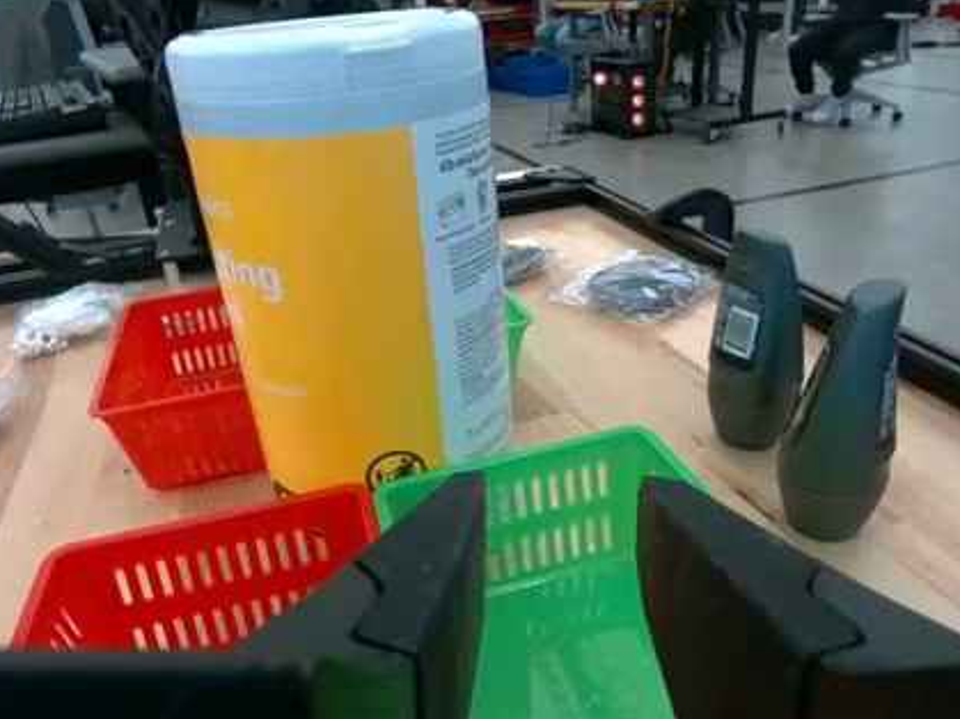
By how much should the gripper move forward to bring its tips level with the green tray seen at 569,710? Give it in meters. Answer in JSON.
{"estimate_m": 0.098}
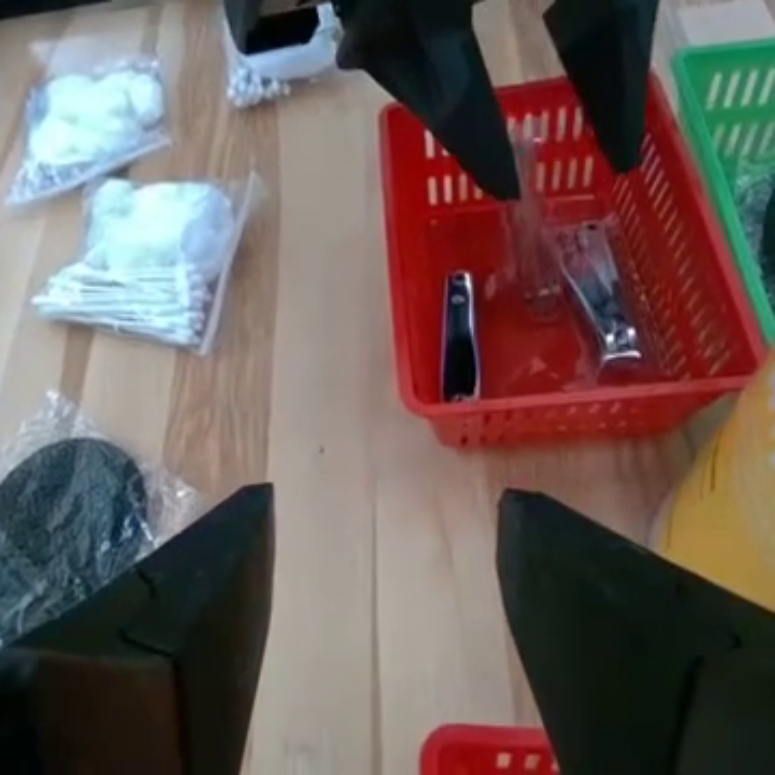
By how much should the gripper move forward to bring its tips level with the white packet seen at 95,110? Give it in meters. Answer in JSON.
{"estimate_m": 0.327}
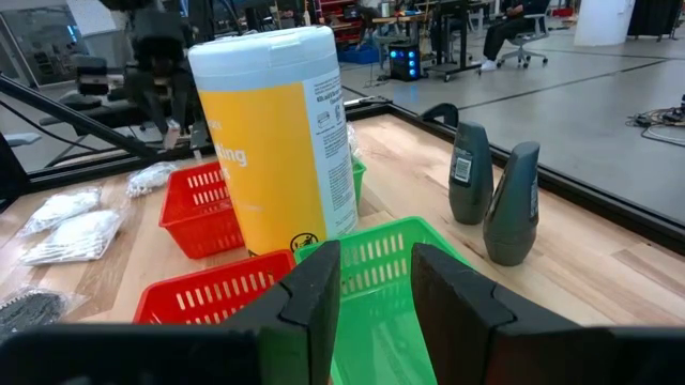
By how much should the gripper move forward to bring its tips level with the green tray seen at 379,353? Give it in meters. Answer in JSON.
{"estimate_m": 0.097}
